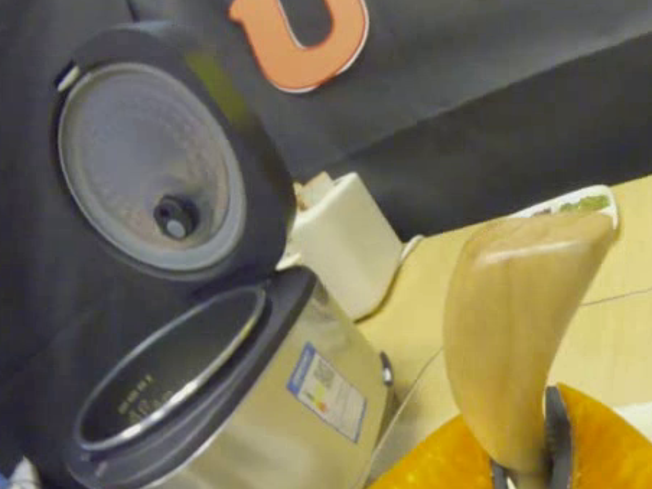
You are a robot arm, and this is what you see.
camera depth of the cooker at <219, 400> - 20.0 cm
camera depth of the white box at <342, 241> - 54.6 cm
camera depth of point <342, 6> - 70.5 cm
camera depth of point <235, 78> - 89.0 cm
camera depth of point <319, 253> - 53.7 cm
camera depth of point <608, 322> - 30.8 cm
